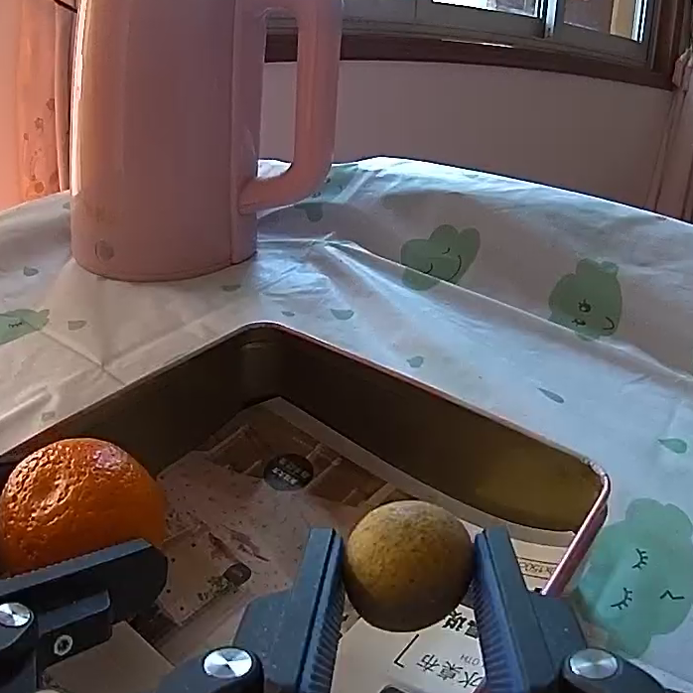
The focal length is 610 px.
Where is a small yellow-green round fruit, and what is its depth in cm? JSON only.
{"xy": [408, 565], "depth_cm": 10.8}
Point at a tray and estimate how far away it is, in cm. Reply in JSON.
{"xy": [426, 401], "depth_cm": 20.6}
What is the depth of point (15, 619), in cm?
8.7
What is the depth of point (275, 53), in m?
1.04
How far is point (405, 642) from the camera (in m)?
0.17
